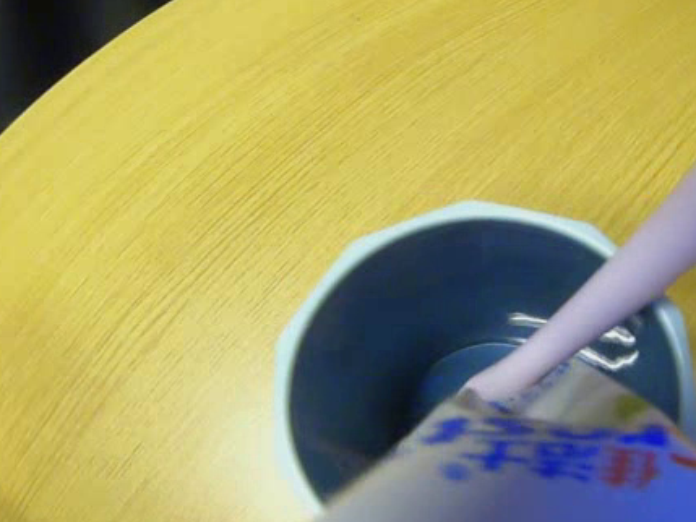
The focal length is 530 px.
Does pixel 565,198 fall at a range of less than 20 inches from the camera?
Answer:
Yep
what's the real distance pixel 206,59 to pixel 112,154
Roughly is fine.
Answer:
4 inches
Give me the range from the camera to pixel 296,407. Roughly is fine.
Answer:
4 inches
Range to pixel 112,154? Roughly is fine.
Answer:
13 inches
